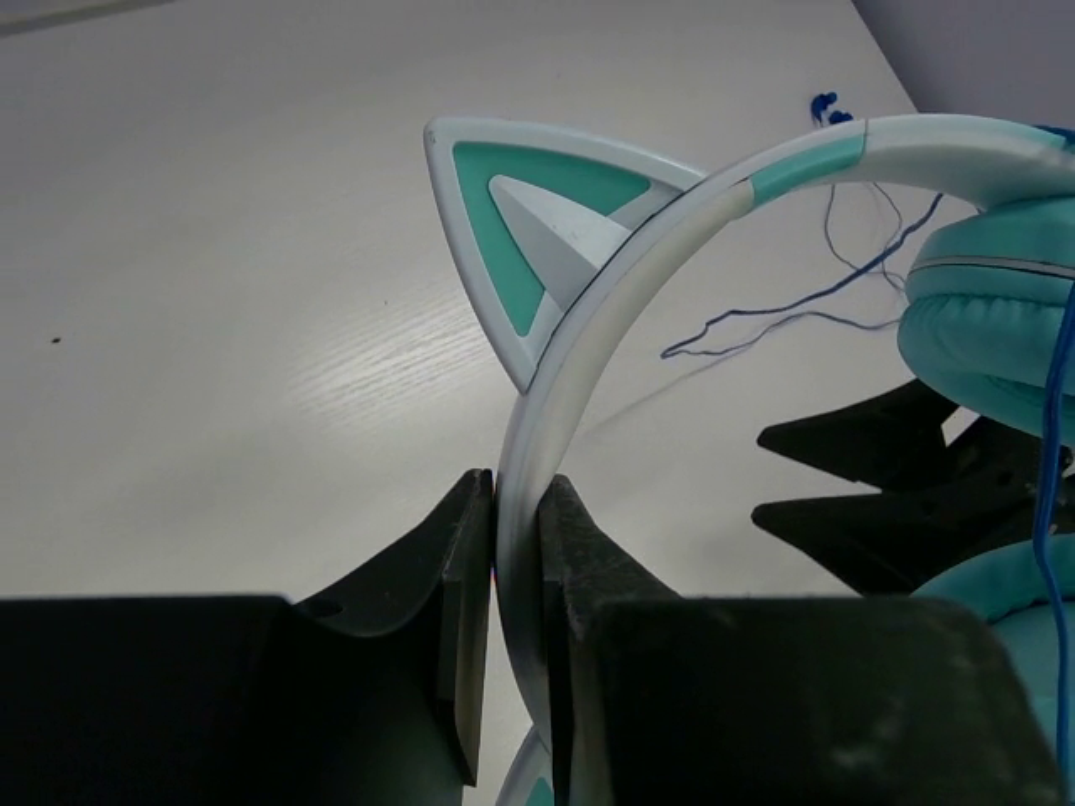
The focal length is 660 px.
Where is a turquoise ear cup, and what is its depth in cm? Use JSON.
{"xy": [980, 326], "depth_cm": 13.1}
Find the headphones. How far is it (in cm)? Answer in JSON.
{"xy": [568, 225], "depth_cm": 11.9}
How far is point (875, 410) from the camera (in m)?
0.348
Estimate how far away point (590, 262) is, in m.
0.120
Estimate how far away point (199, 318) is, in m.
0.438
